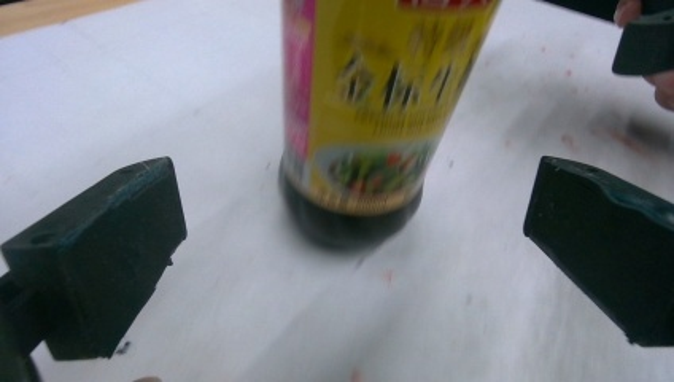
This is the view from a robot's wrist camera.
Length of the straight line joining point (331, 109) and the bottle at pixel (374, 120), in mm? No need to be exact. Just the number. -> 14
